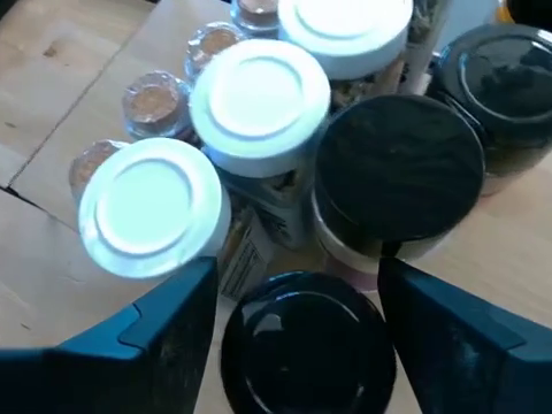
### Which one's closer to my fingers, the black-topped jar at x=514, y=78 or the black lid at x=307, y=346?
Should be the black lid.

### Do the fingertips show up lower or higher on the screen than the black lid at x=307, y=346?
In the image, the fingertips appear higher than the black lid at x=307, y=346.

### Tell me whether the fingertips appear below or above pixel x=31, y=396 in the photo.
The fingertips appear above pixel x=31, y=396 in the photo.

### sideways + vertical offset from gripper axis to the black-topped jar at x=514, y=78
Shift 63 mm to the right and 53 mm up.

